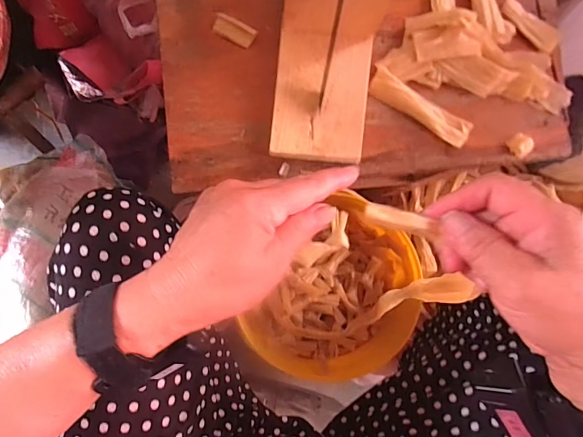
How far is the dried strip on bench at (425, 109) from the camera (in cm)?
33.0
